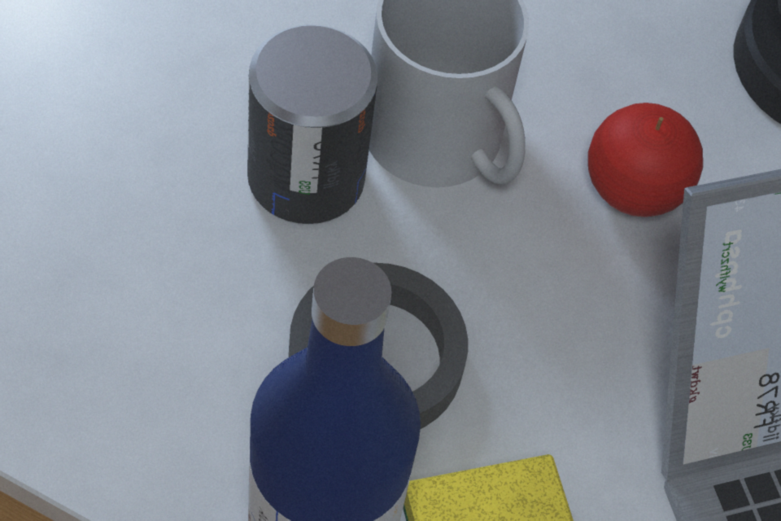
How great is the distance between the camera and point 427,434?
2.954ft

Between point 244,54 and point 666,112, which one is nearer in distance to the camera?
point 666,112

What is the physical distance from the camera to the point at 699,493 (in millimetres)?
882

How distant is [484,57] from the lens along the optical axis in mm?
999

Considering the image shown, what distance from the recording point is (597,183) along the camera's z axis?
0.966m

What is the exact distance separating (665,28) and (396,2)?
0.226 metres

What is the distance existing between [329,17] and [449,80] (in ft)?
0.610

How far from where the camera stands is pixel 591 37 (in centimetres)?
106.7

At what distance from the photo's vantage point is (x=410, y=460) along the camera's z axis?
2.255ft

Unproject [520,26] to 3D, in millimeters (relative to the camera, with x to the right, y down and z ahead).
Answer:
(78, -140, 934)

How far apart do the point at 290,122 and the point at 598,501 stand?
277mm

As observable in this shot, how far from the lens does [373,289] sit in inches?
23.53

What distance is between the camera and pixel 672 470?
88.2 cm

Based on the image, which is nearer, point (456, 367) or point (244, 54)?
point (456, 367)

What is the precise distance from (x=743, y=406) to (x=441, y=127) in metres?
0.241

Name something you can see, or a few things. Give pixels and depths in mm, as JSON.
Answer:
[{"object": "mug", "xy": [443, 108], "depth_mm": 921}]

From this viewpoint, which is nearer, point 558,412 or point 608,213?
point 558,412

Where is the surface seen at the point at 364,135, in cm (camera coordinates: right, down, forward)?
(-1.5, -7.3, 91.5)
